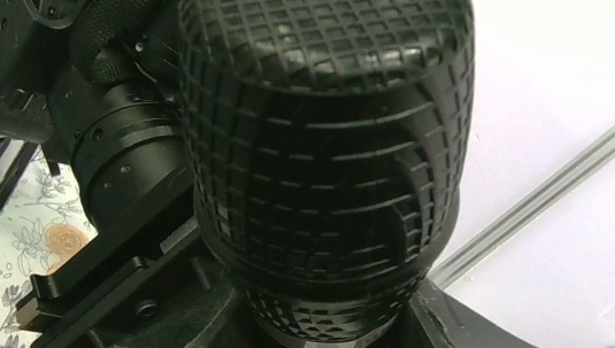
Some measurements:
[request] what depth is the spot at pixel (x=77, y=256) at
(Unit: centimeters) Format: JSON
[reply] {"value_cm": 16.3}
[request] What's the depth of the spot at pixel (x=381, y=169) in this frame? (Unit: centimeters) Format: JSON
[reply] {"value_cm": 7.2}
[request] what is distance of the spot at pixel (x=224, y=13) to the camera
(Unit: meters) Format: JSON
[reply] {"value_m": 0.073}
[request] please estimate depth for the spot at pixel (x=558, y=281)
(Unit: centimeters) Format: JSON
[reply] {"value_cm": 78.2}
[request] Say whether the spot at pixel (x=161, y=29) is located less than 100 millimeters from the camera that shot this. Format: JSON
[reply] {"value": false}
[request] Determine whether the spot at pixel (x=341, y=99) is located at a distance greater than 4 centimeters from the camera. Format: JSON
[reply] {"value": true}
